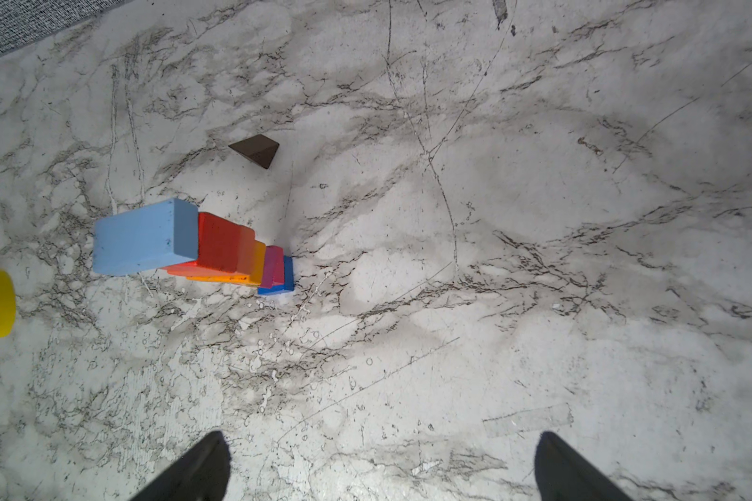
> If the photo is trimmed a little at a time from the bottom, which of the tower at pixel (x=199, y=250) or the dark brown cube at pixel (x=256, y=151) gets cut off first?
the tower
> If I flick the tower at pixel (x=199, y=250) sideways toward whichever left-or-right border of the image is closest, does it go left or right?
left
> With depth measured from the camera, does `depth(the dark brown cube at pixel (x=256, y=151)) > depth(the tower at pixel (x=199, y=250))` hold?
yes
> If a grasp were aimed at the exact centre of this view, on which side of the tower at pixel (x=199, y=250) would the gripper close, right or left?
right
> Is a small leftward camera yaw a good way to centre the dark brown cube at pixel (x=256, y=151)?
yes
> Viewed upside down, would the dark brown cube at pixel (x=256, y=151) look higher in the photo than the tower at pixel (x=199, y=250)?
no
